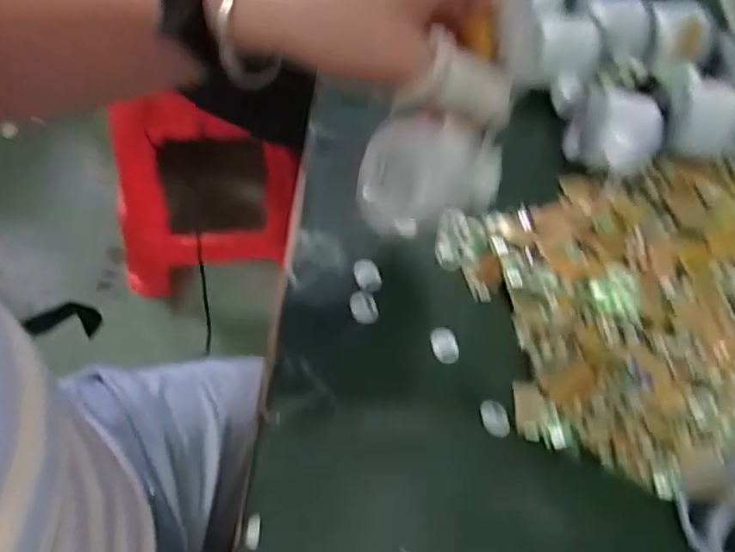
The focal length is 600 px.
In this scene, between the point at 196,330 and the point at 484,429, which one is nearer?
the point at 484,429

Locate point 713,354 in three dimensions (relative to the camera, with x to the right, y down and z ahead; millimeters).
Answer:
(236, 54, 408)

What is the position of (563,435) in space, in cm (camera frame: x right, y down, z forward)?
(11.8, 9.6, 35.8)

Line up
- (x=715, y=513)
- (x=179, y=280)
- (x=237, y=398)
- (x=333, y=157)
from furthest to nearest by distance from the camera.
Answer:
(x=179, y=280) > (x=237, y=398) > (x=333, y=157) > (x=715, y=513)

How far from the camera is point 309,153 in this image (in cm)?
46.9

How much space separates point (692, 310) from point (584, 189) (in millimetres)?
123

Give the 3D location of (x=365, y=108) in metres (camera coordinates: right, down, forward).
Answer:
(-0.001, -0.136, 0.484)

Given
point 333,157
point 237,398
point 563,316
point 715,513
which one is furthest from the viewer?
point 237,398

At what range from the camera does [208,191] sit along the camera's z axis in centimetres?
137.3

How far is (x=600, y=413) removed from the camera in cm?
36.4

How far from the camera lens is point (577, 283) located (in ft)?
1.381

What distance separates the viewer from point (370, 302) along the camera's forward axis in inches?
15.47

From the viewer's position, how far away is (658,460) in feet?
1.145

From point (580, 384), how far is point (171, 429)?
323 millimetres

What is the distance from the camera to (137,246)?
1160 millimetres

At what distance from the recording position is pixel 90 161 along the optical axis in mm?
1466

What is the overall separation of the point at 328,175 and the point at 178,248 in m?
0.757

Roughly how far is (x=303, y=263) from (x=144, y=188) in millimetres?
750

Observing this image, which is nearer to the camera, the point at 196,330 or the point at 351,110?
the point at 351,110

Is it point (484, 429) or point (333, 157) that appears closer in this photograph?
point (484, 429)

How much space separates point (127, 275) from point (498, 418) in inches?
41.33

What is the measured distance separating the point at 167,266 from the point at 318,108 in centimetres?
79.2

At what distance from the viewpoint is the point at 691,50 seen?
543 mm
